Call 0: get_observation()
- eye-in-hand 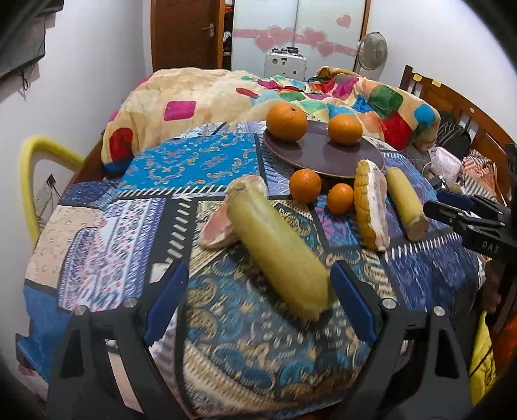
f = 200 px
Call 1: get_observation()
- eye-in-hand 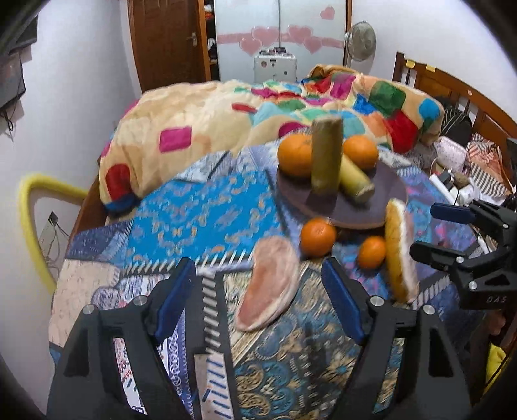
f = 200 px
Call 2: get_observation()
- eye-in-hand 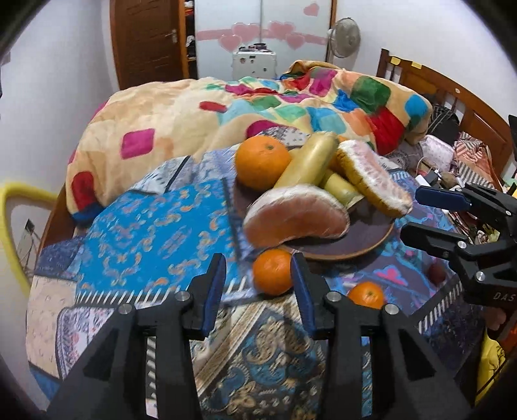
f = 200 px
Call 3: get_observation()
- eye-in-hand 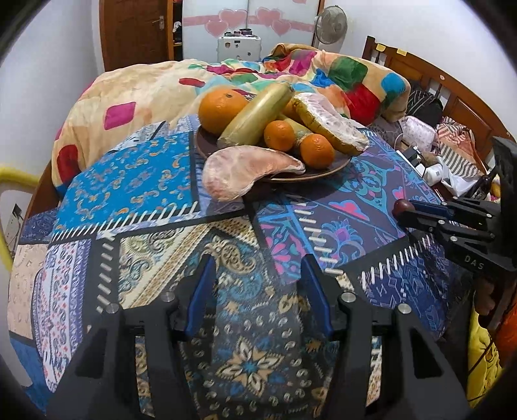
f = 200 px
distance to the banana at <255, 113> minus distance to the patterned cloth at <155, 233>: 0.035 m
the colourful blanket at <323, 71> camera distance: 0.630 m
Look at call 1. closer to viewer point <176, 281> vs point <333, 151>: point <176, 281>
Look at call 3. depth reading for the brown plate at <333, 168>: 0.193 m
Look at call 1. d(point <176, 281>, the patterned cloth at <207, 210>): 0.176 m
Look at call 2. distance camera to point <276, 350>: 0.124 m
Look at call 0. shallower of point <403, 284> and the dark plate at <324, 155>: point <403, 284>
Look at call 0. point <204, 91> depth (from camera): 0.563 m
